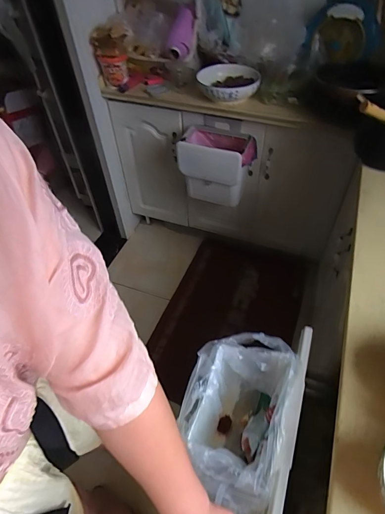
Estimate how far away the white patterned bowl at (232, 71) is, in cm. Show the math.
Opposite edges: (196, 81), (260, 81)
Actual span: about 23.2 cm
Span in pixels = 260 - 196 = 64 px
Focal length: about 330 px
Distance from the camera = focal length * actual span / span in pixels = 330 * 23.2 / 64 = 119.6 cm
